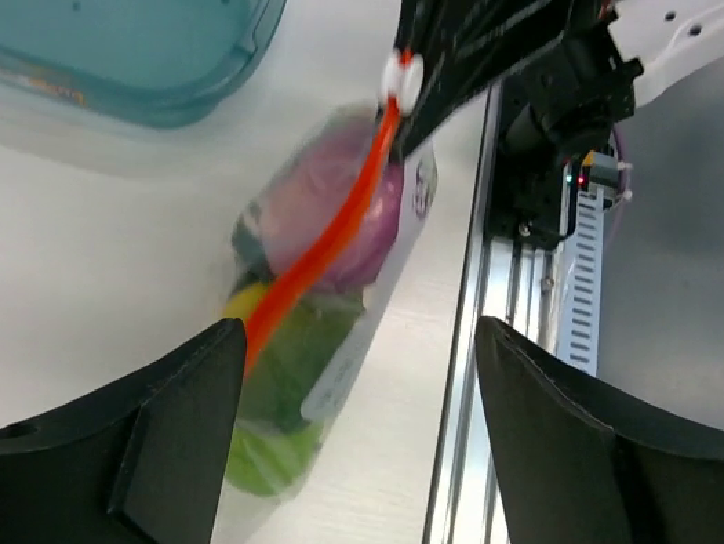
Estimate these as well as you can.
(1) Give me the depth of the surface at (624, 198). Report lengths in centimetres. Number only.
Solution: 52.8
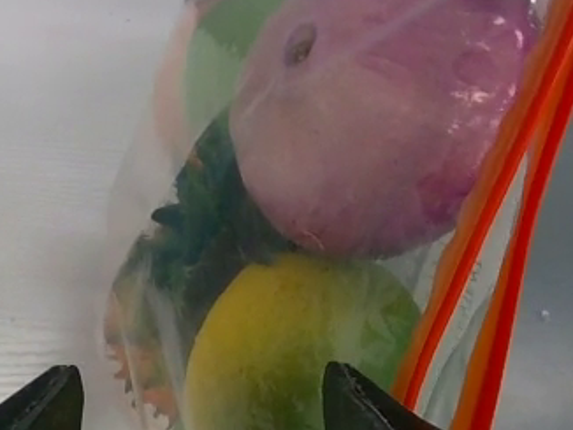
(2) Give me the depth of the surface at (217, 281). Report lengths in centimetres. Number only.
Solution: 18.2
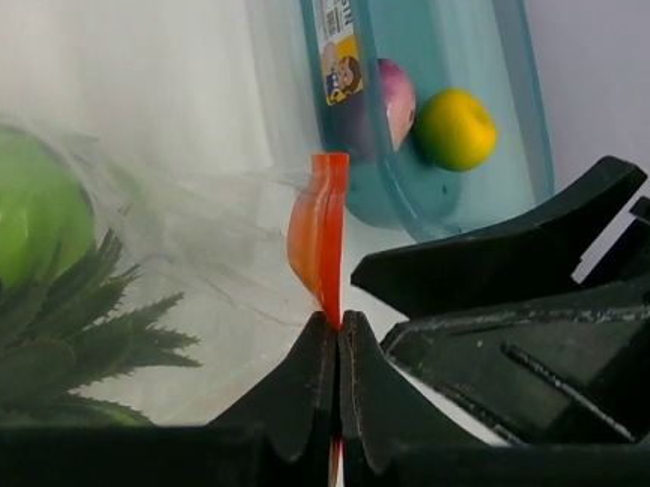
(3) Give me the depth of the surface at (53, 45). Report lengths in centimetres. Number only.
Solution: 33.3
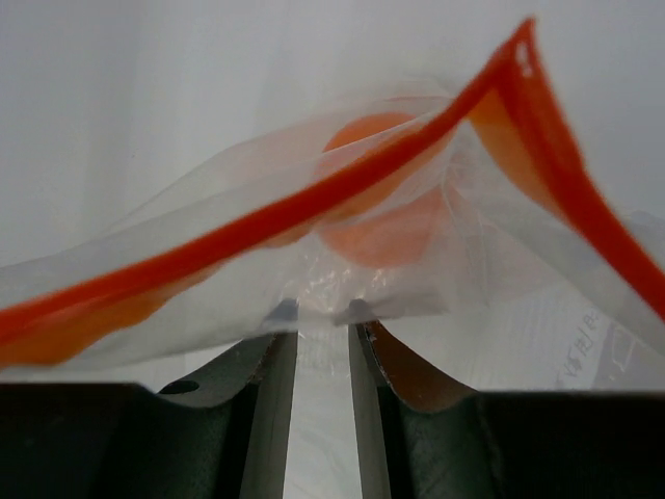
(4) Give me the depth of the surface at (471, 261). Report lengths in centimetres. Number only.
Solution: 23.5
